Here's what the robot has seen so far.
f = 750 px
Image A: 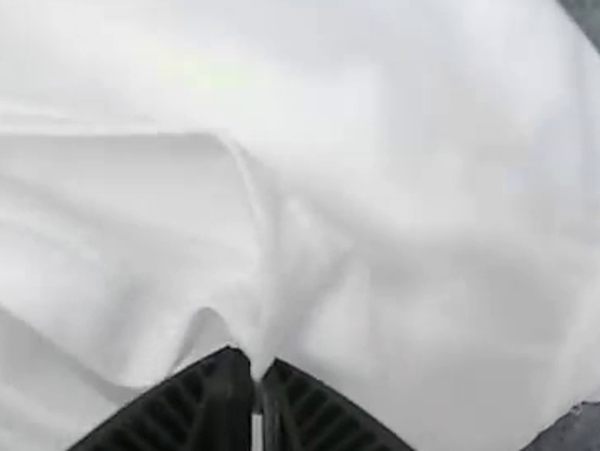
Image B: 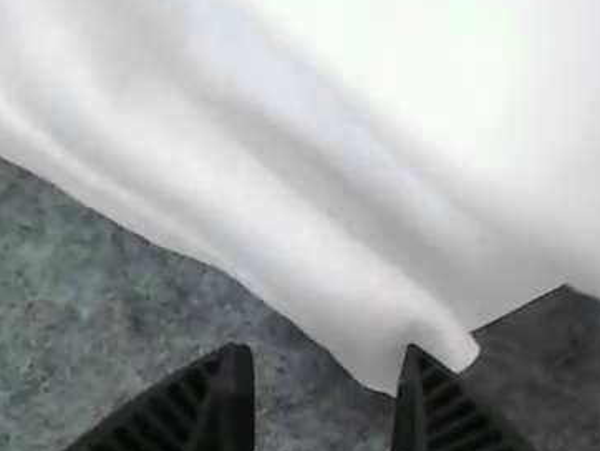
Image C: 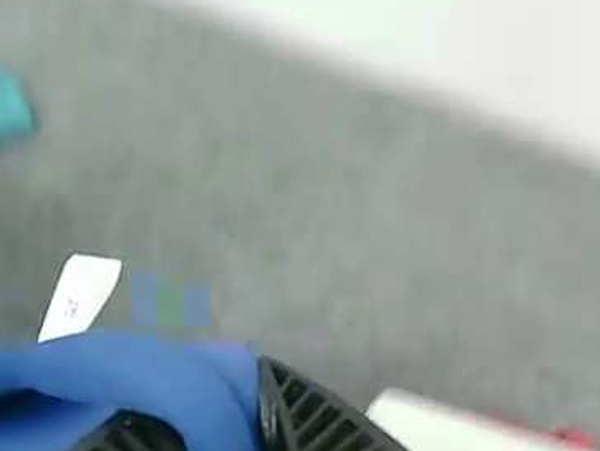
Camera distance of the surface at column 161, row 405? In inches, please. About 4.3 in
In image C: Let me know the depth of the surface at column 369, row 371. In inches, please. About 15.7 in
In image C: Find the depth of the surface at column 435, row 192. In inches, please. About 18.8 in
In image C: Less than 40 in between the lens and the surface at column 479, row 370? Yes
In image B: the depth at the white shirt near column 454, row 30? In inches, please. About 4.5 in
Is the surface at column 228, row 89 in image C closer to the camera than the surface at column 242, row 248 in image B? No
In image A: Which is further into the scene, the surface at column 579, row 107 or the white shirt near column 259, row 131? The surface at column 579, row 107
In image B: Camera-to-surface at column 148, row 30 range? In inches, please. About 4.8 in
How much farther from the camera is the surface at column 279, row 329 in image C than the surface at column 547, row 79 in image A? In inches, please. 8.7 in
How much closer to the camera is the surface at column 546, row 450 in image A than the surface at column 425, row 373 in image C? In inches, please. 8.2 in
